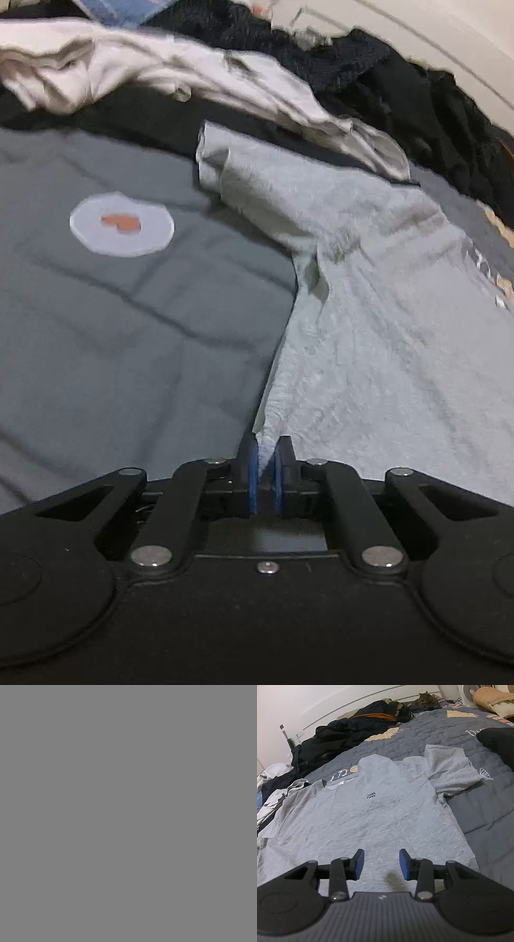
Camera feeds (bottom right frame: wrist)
What is the distance between the camera and the light grey T-shirt near (x=375, y=819)?
Answer:
28.3cm
What is the distance between the camera and the dark grey bed cover near (x=502, y=827)?
Answer:
17.3cm
What is the distance between the camera and the cat near (x=429, y=698)?
Answer:
94.5cm
What is the distance between the camera and the spot at pixel (x=428, y=758)?
Answer:
34.2cm
